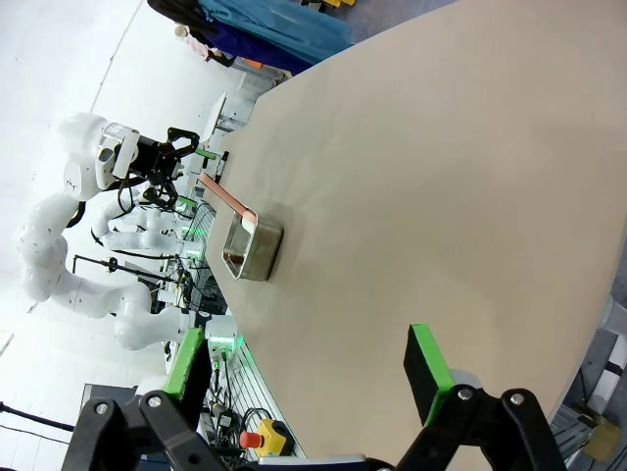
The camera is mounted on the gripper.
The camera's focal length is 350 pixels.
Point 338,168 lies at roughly 518 mm from the camera.
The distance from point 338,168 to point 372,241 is 164 mm.
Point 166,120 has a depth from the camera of 4602 mm.
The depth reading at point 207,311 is 2189 mm.
